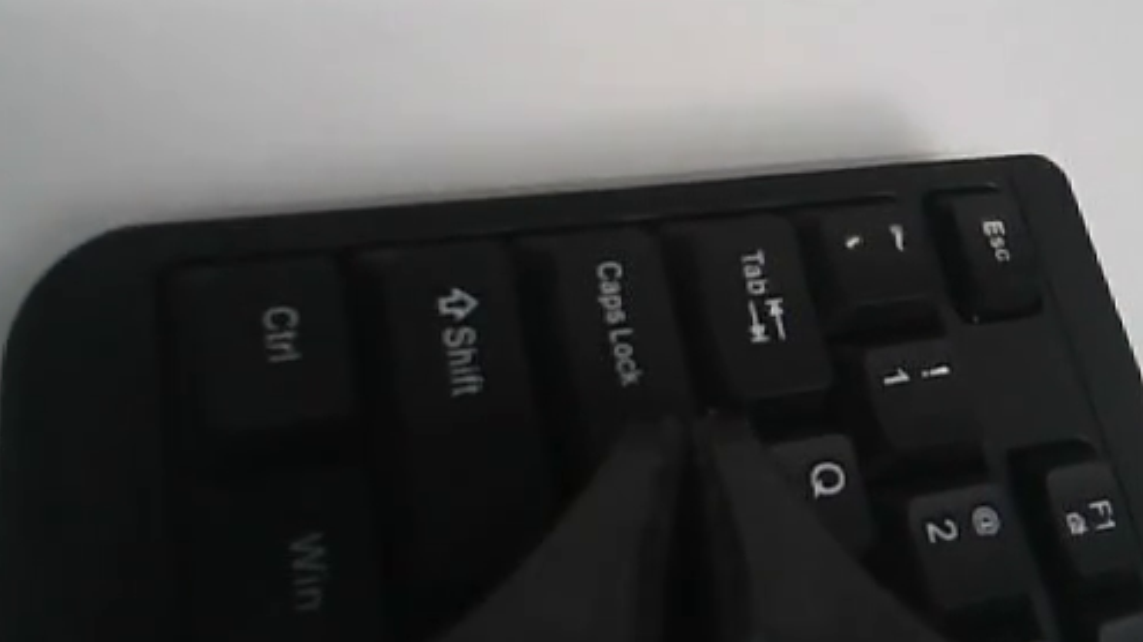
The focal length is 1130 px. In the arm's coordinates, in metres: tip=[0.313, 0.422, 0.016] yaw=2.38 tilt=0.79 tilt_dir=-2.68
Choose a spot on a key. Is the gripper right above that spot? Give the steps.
Key: pixel (259, 324)
Spot straight below the gripper: (612, 579)
Offset right in the picture ~ -0.045 m
Offset up in the picture ~ 0.023 m
Picture right, in the arm's axes = (cos(yaw), sin(yaw)) = (cos(2.38), sin(2.38)) = (-0.724, 0.690)
Picture up, in the arm's axes = (-sin(yaw), cos(yaw)) = (-0.690, -0.724)
Move = offset right * picture right + offset up * picture up = -0.045 * (-0.724, 0.690) + 0.023 * (-0.690, -0.724) = (0.017, -0.048) m
Target = tip + move = (0.313, 0.422) + (0.017, -0.048) = (0.330, 0.374) m
Length of the move = sqrt(0.017**2 + (-0.048)**2) = 0.051 m
Lined up (within 0.02 m)? 0.051 >= 0.02, so no
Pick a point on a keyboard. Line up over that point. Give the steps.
Keyboard: pixel (294, 433)
Spot straight below the gripper: (612, 579)
Offset right in the picture ~ -0.041 m
Offset up in the picture ~ 0.012 m
Picture right, in the arm's axes = (cos(yaw), sin(yaw)) = (cos(2.38), sin(2.38)) = (-0.724, 0.690)
Picture up, in the arm's axes = (-sin(yaw), cos(yaw)) = (-0.690, -0.724)
Move = offset right * picture right + offset up * picture up = -0.041 * (-0.724, 0.690) + 0.012 * (-0.690, -0.724) = (0.021, -0.037) m
Target = tip + move = (0.313, 0.422) + (0.021, -0.037) = (0.334, 0.385) m
Length of the move = sqrt(0.021**2 + (-0.037)**2) = 0.043 m
Lined up before moving (within 0.02 m)? 0.043 >= 0.02, so no
